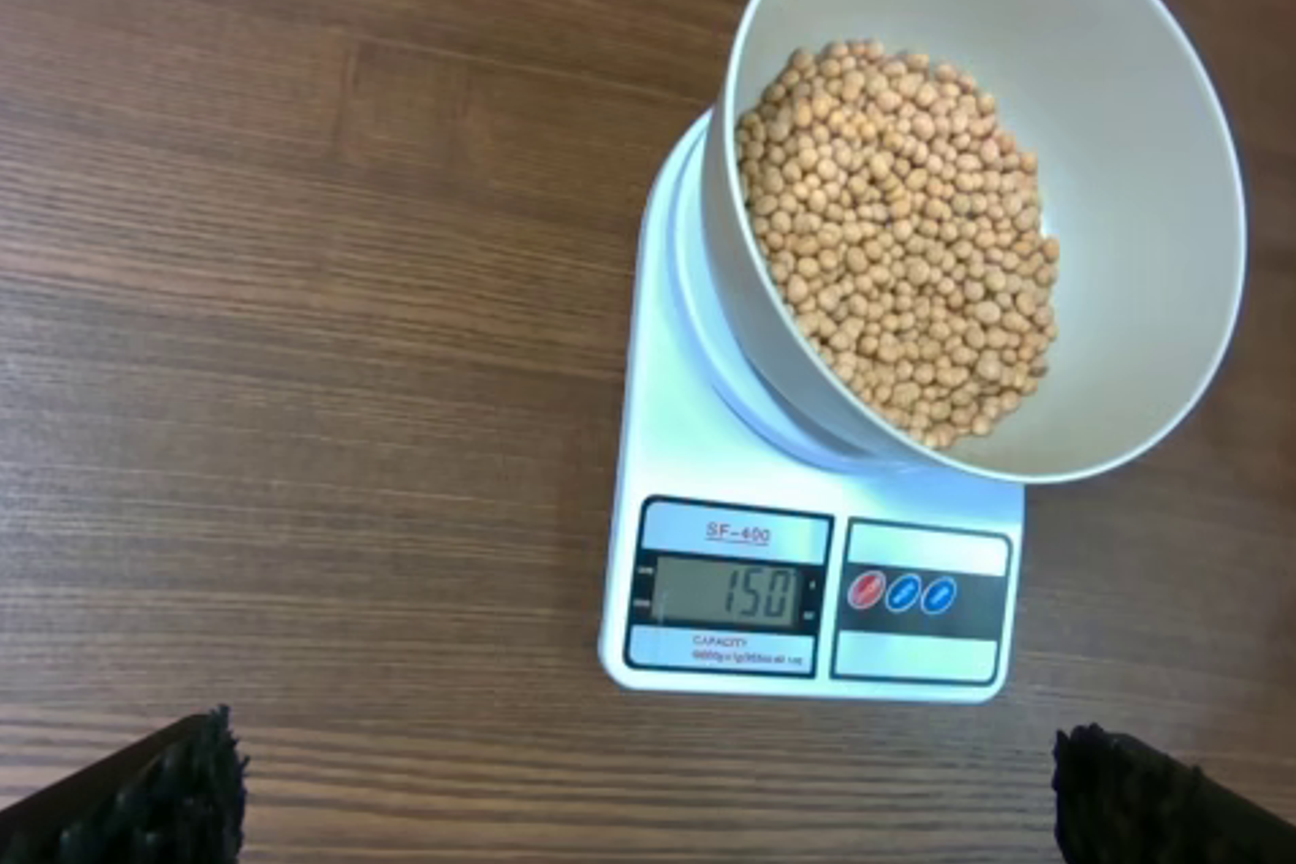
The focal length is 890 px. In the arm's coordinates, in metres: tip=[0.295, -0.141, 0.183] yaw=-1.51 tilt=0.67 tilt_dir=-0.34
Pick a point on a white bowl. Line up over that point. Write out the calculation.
White bowl: pixel (1147, 188)
Spot straight below the gripper: (489, 653)
Gap right in the picture ≈ 0.194 m
Gap up in the picture ≈ 0.148 m
Picture right, in the arm's axes = (cos(yaw), sin(yaw)) = (cos(-1.51), sin(-1.51)) = (0.061, -0.998)
Picture up, in the arm's axes = (-sin(yaw), cos(yaw)) = (0.998, 0.061)
Move = gap right × picture right + gap up × picture up = 0.194 × (0.061, -0.998) + 0.148 × (0.998, 0.061) = (0.160, -0.185) m
New position = tip + move = (0.295, -0.141) + (0.160, -0.185) = (0.455, -0.326) m
Length of the move = √(0.160² + (-0.185)²) = 0.245 m
Lined up before moving (within 0.02 m)? 0.245 ≥ 0.02, so no
